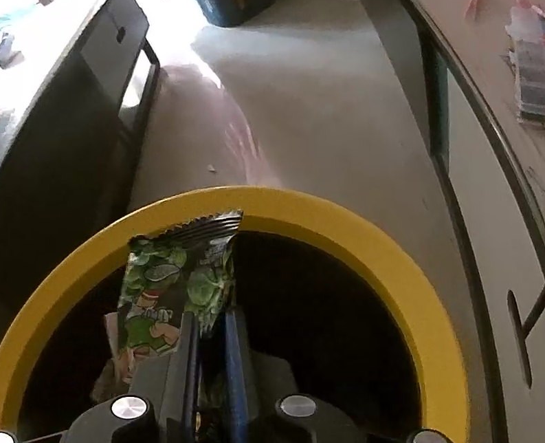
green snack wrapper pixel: 181,284
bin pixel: 431,311
